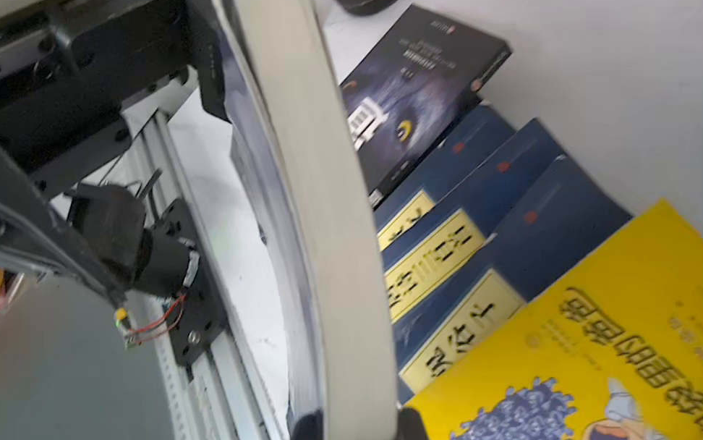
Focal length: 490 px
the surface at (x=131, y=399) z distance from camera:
552 millimeters.
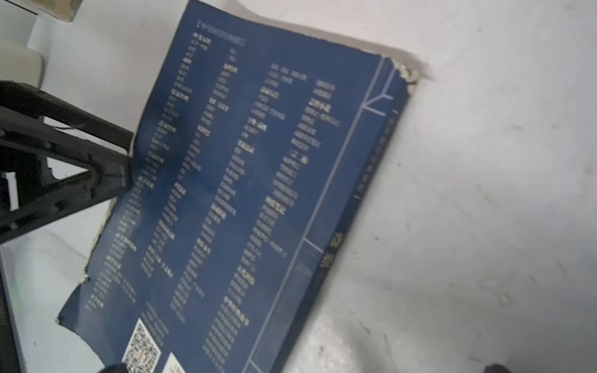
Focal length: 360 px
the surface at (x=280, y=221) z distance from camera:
139 millimeters.
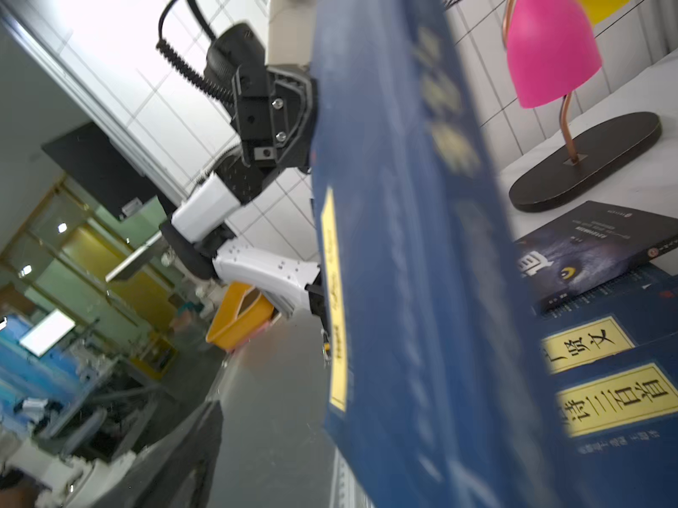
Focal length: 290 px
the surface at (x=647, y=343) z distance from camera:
225 millimeters.
